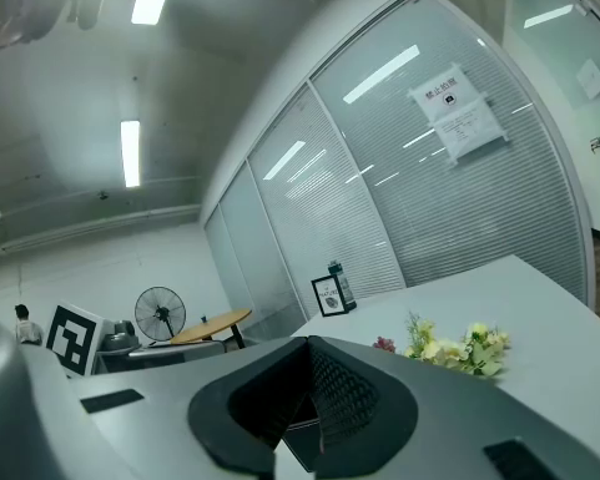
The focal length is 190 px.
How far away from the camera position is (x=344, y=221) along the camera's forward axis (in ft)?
4.371

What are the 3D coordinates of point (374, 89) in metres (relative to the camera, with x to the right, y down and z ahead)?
(0.463, -0.965, 0.962)

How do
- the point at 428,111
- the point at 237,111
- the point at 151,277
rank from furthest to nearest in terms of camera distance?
the point at 151,277
the point at 237,111
the point at 428,111

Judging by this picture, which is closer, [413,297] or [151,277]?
[413,297]

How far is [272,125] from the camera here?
1.686 m

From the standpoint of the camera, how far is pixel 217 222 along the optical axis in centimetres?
307.3

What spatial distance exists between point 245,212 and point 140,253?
2504 millimetres

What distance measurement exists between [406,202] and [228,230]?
2462 millimetres

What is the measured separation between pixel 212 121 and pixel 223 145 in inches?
22.18

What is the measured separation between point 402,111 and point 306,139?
0.775 metres

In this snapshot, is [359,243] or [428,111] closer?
[428,111]

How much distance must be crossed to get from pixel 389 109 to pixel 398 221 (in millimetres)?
694

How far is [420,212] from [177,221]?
4097mm

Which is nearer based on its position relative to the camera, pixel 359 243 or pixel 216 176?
pixel 359 243

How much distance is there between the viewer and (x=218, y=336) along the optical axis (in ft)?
10.132

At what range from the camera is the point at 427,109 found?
79.0 centimetres

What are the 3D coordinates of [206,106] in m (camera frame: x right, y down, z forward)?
(-1.403, -1.976, 2.324)

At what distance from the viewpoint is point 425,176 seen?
895 mm

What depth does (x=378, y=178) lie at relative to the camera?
3.599 ft

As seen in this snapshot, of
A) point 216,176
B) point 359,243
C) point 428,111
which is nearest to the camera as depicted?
point 428,111

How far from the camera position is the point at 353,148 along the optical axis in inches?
46.20

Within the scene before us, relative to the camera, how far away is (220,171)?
2.602 meters

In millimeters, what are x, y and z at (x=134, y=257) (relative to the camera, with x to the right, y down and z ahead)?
(-3135, 313, 2928)
